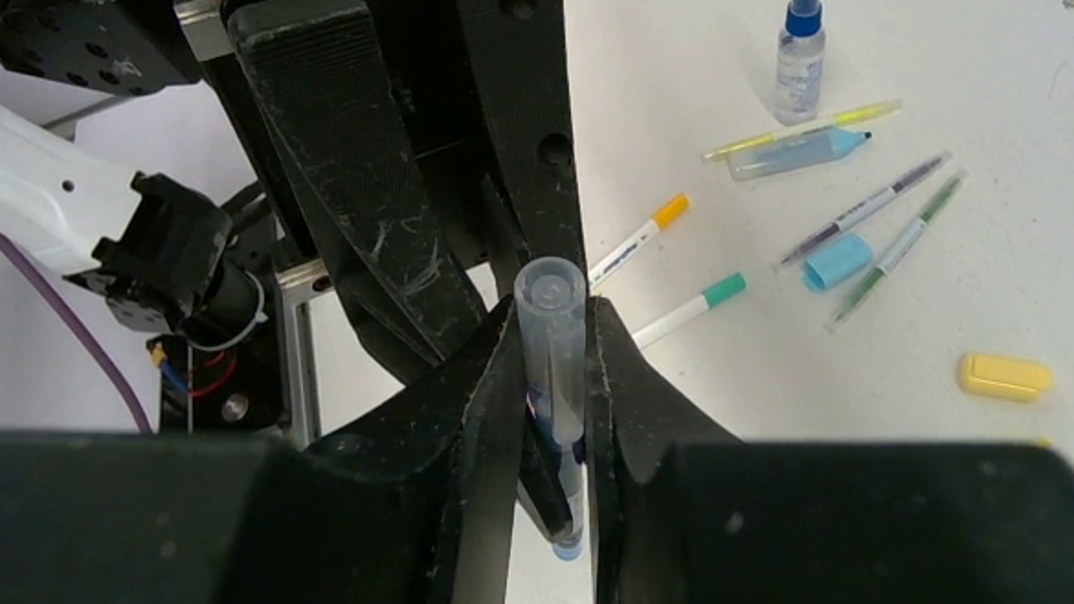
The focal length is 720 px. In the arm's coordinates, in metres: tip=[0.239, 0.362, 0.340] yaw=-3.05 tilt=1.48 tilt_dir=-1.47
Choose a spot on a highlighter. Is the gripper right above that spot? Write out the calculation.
Highlighter: pixel (794, 149)
Where the gripper would land: (675, 569)
Offset right in the picture ≈ 0.107 m
Offset up in the picture ≈ 0.275 m
Picture right, in the arm's axes = (cos(yaw), sin(yaw)) = (cos(-3.05), sin(-3.05)) = (-0.996, -0.091)
Picture up, in the arm's axes = (-sin(yaw), cos(yaw)) = (0.091, -0.996)
Move = offset right · picture right + offset up · picture up = 0.107 · (-0.996, -0.091) + 0.275 · (0.091, -0.996) = (-0.082, -0.284) m
New position = tip + move = (0.239, 0.362) + (-0.082, -0.284) = (0.157, 0.078) m
Length of the move = √((-0.082)² + (-0.284)²) = 0.296 m
Lined up (within 0.02 m)? 0.296 ≥ 0.02, so no
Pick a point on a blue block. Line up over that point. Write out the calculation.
Blue block: pixel (839, 263)
Where the gripper would land: (675, 569)
Offset right in the picture ≈ 0.121 m
Offset up in the picture ≈ 0.178 m
Picture right, in the arm's axes = (cos(yaw), sin(yaw)) = (cos(-3.05), sin(-3.05)) = (-0.996, -0.091)
Picture up, in the arm's axes = (-sin(yaw), cos(yaw)) = (0.091, -0.996)
Move = offset right · picture right + offset up · picture up = 0.121 · (-0.996, -0.091) + 0.178 · (0.091, -0.996) = (-0.104, -0.188) m
New position = tip + move = (0.239, 0.362) + (-0.104, -0.188) = (0.135, 0.174) m
Length of the move = √((-0.104)² + (-0.188)²) = 0.215 m
Lined up already (within 0.02 m)? 0.215 ≥ 0.02, so no
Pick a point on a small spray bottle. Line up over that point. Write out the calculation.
Small spray bottle: pixel (799, 48)
Where the gripper would land: (675, 569)
Offset right in the picture ≈ 0.110 m
Offset up in the picture ≈ 0.305 m
Picture right, in the arm's axes = (cos(yaw), sin(yaw)) = (cos(-3.05), sin(-3.05)) = (-0.996, -0.091)
Picture up, in the arm's axes = (-sin(yaw), cos(yaw)) = (0.091, -0.996)
Move = offset right · picture right + offset up · picture up = 0.110 · (-0.996, -0.091) + 0.305 · (0.091, -0.996) = (-0.082, -0.314) m
New position = tip + move = (0.239, 0.362) + (-0.082, -0.314) = (0.157, 0.048) m
Length of the move = √((-0.082)² + (-0.314)²) = 0.325 m
Lined up already (within 0.02 m)? 0.325 ≥ 0.02, so no
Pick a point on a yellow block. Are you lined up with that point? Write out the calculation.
Yellow block: pixel (1005, 375)
Where the gripper would land: (675, 569)
Offset right in the picture ≈ 0.199 m
Offset up in the picture ≈ 0.094 m
Picture right, in the arm's axes = (cos(yaw), sin(yaw)) = (cos(-3.05), sin(-3.05)) = (-0.996, -0.091)
Picture up, in the arm's axes = (-sin(yaw), cos(yaw)) = (0.091, -0.996)
Move = offset right · picture right + offset up · picture up = 0.199 · (-0.996, -0.091) + 0.094 · (0.091, -0.996) = (-0.190, -0.112) m
New position = tip + move = (0.239, 0.362) + (-0.190, -0.112) = (0.049, 0.250) m
Length of the move = √((-0.190)² + (-0.112)²) = 0.221 m
Lined up (within 0.02 m)? 0.221 ≥ 0.02, so no
